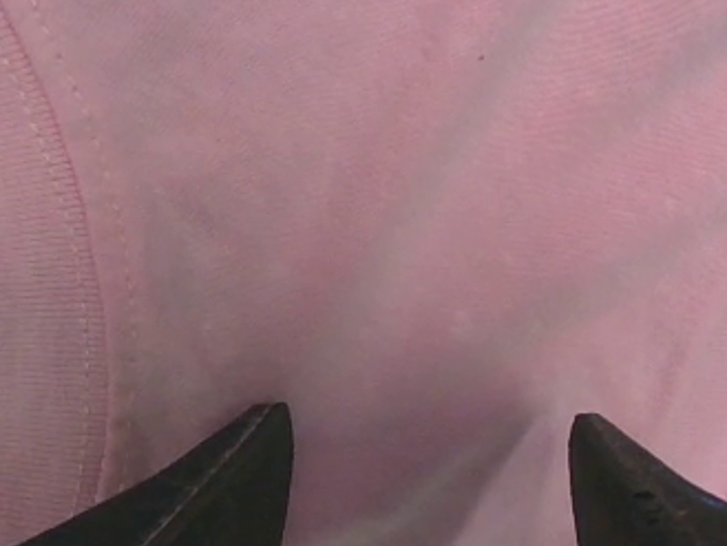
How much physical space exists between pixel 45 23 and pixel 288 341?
0.058 metres

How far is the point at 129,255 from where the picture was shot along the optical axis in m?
0.132

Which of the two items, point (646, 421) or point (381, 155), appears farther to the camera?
point (646, 421)

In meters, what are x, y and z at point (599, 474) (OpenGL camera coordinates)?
(0.033, -0.028, -0.119)

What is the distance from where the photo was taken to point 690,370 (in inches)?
6.52

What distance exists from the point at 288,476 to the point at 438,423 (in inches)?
1.12

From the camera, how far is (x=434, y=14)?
13.7cm

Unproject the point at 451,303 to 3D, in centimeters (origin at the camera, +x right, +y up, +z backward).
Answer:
(1.6, -0.5, -15.0)

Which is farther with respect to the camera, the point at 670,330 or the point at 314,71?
the point at 670,330

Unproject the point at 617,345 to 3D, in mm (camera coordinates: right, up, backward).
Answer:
(48, -14, -160)

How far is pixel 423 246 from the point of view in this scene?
0.479 feet

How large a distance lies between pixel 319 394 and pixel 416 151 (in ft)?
0.143

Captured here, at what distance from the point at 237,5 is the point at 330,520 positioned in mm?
89

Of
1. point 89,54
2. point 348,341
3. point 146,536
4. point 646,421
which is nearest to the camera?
point 146,536

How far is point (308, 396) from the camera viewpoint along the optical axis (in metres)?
0.147

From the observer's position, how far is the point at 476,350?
15.3 centimetres

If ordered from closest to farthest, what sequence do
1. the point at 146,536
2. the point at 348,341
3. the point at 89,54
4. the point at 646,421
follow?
1. the point at 146,536
2. the point at 89,54
3. the point at 348,341
4. the point at 646,421

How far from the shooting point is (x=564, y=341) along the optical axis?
15.7 cm

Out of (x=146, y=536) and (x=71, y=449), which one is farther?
(x=71, y=449)

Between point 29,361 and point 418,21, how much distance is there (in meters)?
0.078

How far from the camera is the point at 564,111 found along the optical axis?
146 millimetres

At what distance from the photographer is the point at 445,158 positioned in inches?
5.63
